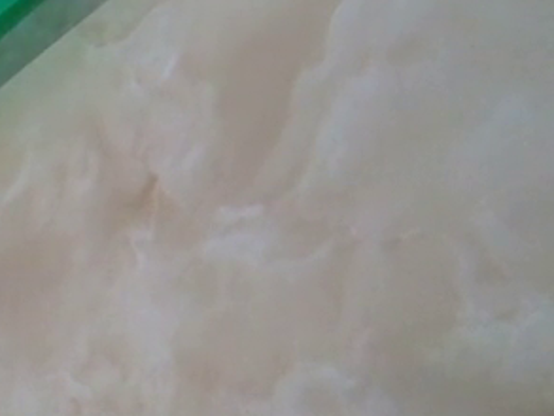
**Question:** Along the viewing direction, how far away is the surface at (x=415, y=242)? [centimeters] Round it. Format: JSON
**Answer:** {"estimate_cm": 14}

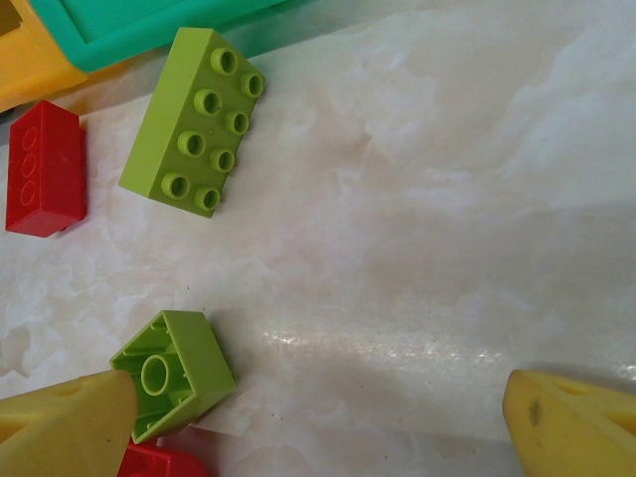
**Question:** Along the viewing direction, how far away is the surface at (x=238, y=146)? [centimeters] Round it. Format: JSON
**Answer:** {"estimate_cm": 16}

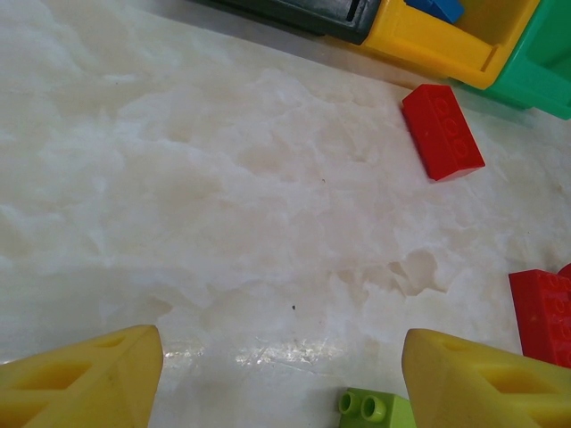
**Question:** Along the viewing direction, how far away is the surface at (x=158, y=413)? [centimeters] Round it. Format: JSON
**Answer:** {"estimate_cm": 13}

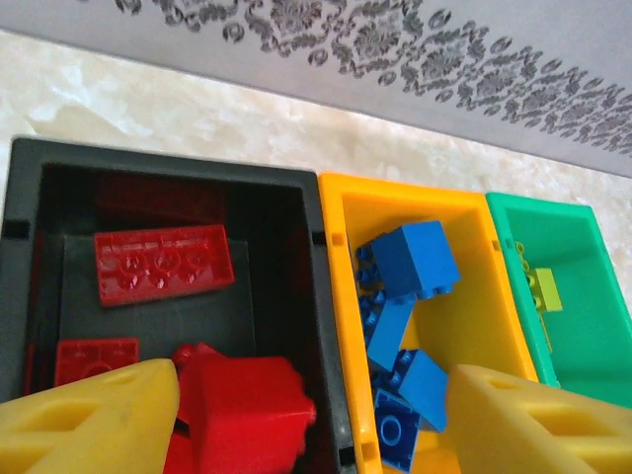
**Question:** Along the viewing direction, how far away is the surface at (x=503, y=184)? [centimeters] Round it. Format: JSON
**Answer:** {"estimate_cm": 39}

